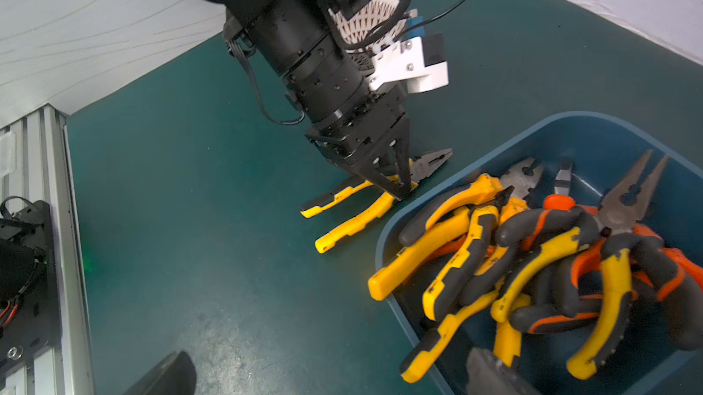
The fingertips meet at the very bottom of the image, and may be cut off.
Question: Is the gap between the fingertips and the storage box at (x=573, y=132) smaller than 70 cm?
Answer: Yep.

Question: What about the yellow-handled pliers at (x=349, y=218), within 10 cm of the jaw tips?
Answer: Nope.

